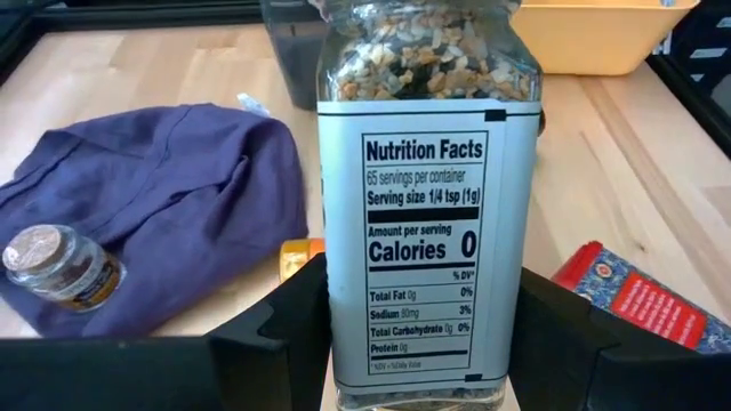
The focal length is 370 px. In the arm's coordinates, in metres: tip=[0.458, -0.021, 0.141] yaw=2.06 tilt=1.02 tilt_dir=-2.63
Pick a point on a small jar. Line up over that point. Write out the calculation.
Small jar: pixel (51, 265)
Spot straight below the gripper: (403, 274)
Error right in the picture: about -0.200 m
Error up in the picture: about 0.053 m
Picture right, in the arm's axes = (cos(yaw), sin(yaw)) = (cos(2.06), sin(2.06)) = (-0.470, 0.883)
Picture up, in the arm's axes = (-sin(yaw), cos(yaw)) = (-0.883, -0.470)
Move = error right * picture right + error up * picture up = -0.200 * (-0.470, 0.883) + 0.053 * (-0.883, -0.470) = (0.047, -0.202) m
Target = tip + move = (0.458, -0.021) + (0.047, -0.202) = (0.505, -0.223) m
Length of the move = sqrt(0.047^2 + (-0.202)^2) = 0.207 m
Lined up already (within 0.02 m)? 0.207 >= 0.02, so no
